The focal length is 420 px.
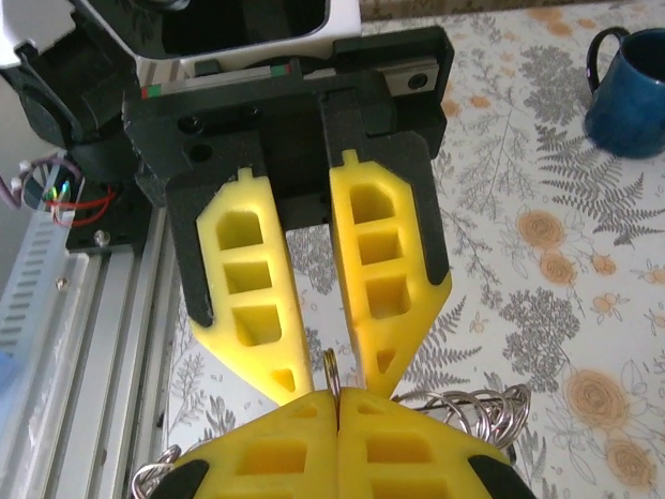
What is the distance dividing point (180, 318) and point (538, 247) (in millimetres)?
309

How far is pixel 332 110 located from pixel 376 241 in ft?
0.120

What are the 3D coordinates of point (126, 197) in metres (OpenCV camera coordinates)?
(-0.197, -0.050, 0.398)

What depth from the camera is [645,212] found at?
0.377 m

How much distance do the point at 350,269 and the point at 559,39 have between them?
575 mm

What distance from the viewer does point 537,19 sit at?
1.807ft

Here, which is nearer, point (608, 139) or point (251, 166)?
point (251, 166)

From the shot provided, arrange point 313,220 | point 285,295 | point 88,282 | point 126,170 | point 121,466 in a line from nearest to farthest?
point 285,295 → point 313,220 → point 121,466 → point 88,282 → point 126,170

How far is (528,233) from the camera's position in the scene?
37.0 centimetres

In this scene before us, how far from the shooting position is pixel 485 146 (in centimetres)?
43.0

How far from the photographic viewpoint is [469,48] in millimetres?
522

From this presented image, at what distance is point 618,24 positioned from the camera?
536 mm

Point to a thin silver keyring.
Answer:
(331, 367)

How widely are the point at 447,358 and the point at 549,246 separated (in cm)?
14.1

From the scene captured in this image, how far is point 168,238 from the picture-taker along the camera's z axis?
394 millimetres

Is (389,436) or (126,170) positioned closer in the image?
(389,436)

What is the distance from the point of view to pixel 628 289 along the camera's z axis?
1.105 ft

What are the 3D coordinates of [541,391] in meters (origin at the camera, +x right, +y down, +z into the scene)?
(0.150, 0.102, 0.298)
